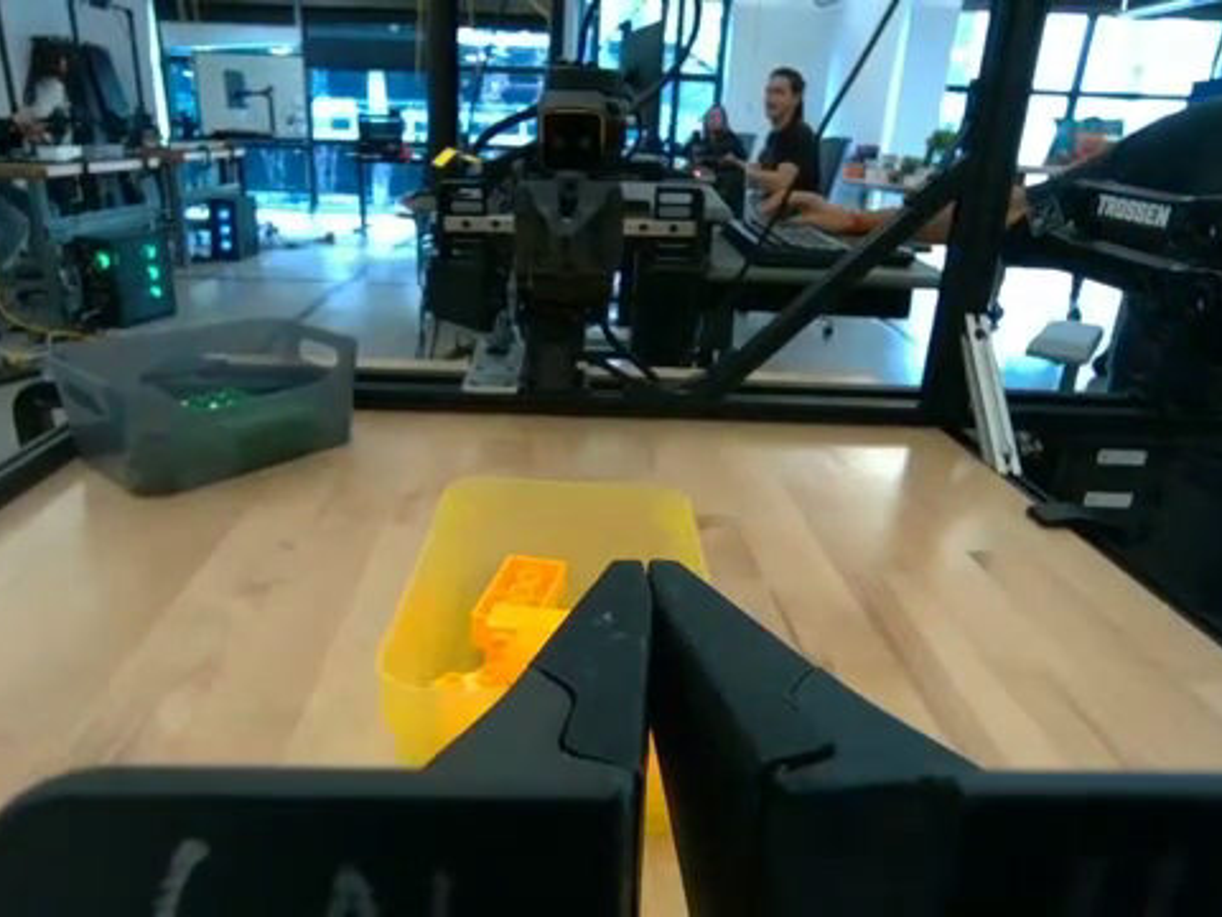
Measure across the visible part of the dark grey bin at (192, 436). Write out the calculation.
Physical span ≈ 19.6 cm
Edge pixels: (71, 423), (351, 389)
Span in pixels = √((351 − 71)² + (423 − 389)²) = 282 px
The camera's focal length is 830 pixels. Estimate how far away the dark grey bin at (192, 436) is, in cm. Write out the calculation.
Depth = focal length × physical span ÷ span in pixels = 830 × 19.6 ÷ 282 = 57.7 cm
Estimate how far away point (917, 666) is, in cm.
40.2
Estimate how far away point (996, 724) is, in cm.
36.3
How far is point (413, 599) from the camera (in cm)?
34.2
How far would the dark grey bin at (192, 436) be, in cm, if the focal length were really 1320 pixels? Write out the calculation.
Depth = focal length × physical span ÷ span in pixels = 1320 × 19.6 ÷ 282 = 91.7 cm
